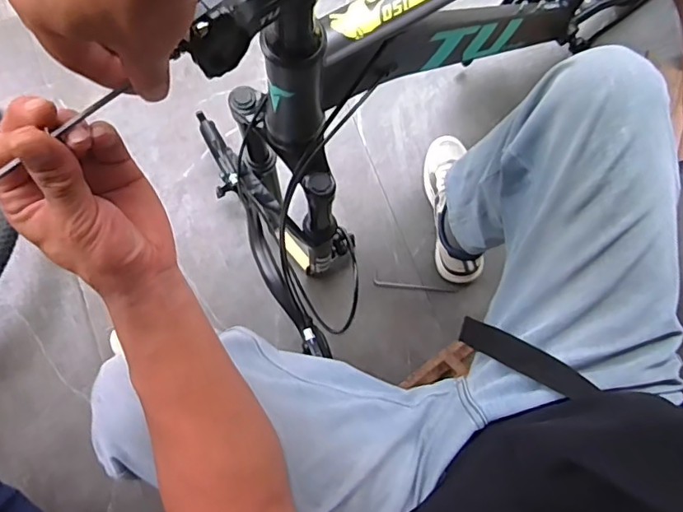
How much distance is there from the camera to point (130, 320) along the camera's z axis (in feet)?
1.172

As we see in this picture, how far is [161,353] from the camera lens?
1.209ft

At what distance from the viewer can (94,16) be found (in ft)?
0.750

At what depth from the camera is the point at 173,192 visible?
101.1 cm

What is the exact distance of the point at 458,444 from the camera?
500 millimetres

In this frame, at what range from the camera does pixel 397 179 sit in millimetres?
1018

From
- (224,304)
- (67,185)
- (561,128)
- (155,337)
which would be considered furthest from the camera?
(224,304)

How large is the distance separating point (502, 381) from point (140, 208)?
0.386m

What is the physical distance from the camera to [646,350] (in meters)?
0.518

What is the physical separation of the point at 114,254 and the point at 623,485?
1.007 feet

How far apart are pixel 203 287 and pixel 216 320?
0.215ft

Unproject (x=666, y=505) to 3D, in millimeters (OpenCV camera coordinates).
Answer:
(133, 102, 214)

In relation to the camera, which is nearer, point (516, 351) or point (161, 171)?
point (516, 351)

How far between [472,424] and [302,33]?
14.86 inches

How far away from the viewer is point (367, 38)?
44.9 cm

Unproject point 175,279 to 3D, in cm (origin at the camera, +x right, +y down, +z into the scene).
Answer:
(-12.1, 1.7, 37.9)

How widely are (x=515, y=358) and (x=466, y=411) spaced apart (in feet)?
0.245

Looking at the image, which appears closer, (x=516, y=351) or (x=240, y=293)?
(x=516, y=351)

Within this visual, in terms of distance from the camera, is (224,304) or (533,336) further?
(224,304)

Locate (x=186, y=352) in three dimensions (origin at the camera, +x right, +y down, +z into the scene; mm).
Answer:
(-112, 70, 378)

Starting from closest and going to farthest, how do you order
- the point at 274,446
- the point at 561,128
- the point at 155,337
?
the point at 155,337 → the point at 274,446 → the point at 561,128

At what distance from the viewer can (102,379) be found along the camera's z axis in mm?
451

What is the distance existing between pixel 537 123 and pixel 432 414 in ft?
1.088
